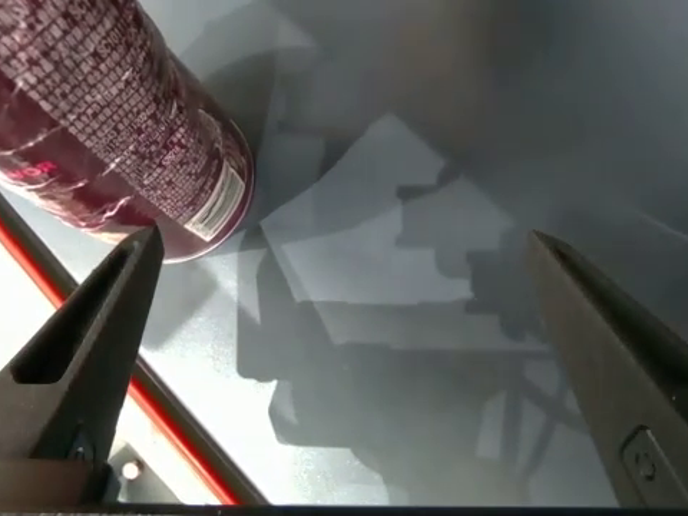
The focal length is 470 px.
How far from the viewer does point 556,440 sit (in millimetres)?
180

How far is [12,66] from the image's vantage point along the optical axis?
0.08 m

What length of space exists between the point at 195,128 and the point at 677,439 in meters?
0.13

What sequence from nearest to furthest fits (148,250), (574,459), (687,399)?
(687,399), (148,250), (574,459)

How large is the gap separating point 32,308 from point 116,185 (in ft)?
0.36

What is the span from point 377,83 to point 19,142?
0.15m

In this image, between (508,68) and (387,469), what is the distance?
6.86 inches

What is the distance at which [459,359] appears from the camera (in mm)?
185

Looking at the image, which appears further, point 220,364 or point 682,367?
point 220,364

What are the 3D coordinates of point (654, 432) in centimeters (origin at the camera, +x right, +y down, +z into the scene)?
(5.1, 2.9, 8.0)

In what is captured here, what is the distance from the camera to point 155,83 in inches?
4.38

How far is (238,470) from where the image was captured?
176mm

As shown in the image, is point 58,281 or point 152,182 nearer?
point 152,182

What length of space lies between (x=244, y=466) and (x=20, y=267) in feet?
0.41

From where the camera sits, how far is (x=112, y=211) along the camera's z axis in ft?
0.41

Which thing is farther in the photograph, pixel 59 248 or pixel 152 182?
pixel 59 248

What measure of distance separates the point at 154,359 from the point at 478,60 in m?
0.19

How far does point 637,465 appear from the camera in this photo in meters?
0.08

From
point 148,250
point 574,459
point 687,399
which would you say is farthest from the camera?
point 574,459

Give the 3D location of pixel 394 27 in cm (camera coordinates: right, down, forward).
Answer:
(2.2, -10.4, 21.3)

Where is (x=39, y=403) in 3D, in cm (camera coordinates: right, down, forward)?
(-4.7, 2.2, 6.9)

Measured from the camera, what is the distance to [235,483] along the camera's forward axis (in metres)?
0.17

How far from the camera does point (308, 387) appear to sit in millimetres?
182
